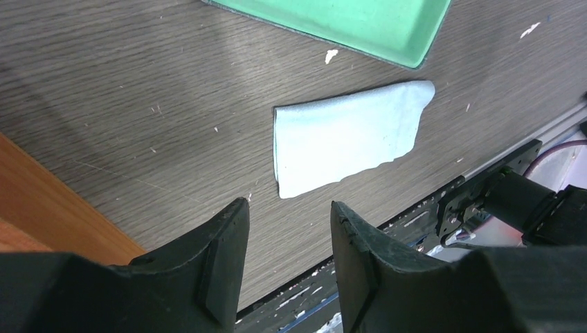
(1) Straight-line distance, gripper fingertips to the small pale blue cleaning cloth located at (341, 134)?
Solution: 8.8 centimetres
